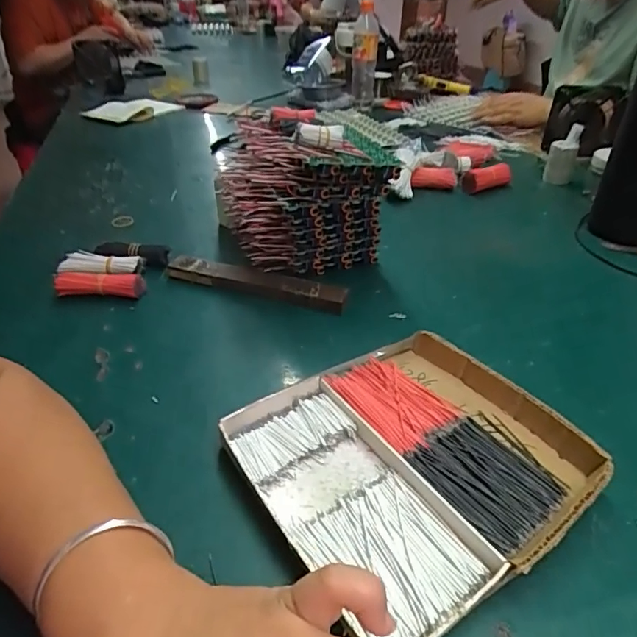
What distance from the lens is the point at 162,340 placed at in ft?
1.515

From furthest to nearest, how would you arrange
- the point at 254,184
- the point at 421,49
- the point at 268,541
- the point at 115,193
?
the point at 421,49 → the point at 115,193 → the point at 254,184 → the point at 268,541

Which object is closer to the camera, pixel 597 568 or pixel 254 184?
pixel 597 568

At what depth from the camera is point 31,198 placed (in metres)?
0.686

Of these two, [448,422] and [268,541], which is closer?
[268,541]

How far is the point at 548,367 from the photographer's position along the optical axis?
42.6 cm

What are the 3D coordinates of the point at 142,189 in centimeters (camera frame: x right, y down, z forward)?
(-27.6, -20.2, 75.1)

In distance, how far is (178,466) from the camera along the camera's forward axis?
13.57 inches

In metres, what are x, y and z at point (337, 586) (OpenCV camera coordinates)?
(0.008, 0.104, 0.185)

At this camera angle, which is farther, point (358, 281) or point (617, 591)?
point (358, 281)

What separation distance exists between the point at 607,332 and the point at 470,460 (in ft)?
0.784

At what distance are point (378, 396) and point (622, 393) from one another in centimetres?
21.1

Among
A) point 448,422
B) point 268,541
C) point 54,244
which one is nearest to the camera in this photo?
point 268,541

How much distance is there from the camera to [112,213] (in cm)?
69.5

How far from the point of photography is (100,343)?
0.454m

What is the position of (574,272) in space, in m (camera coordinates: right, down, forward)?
(0.307, -0.055, 0.574)

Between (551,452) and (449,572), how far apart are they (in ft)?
0.411

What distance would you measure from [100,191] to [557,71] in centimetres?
106.7

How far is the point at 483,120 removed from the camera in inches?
40.41

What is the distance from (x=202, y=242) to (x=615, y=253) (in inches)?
21.05

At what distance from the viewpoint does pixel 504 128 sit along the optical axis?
102.2 centimetres

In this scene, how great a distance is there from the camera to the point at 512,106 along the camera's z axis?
101.1cm

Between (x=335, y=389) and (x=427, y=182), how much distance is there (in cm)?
50.4
